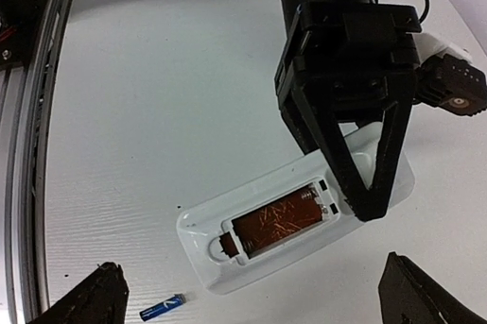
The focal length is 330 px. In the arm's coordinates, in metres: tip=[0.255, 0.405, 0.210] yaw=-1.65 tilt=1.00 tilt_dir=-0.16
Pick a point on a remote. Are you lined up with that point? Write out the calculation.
Remote: at (271, 229)
Where the gripper would land if lowered vertically: (239, 287)
Error right in the image ~ 0.015 m
Error up in the image ~ 0.028 m
Image right, in the arm's axes = (cos(yaw), sin(yaw)) = (cos(-1.65), sin(-1.65)) = (-0.079, -0.997)
Image up, in the arm's axes = (-sin(yaw), cos(yaw)) = (0.997, -0.079)
Move = error right * image right + error up * image up = 0.015 * (-0.079, -0.997) + 0.028 * (0.997, -0.079) = (0.027, -0.017) m
New position = tip + move = (0.255, 0.405) + (0.027, -0.017) = (0.282, 0.388) m
Distance to move = sqrt(0.027**2 + (-0.017)**2) = 0.032 m
Lined up (within 0.02 m)? 0.032 >= 0.02, so no
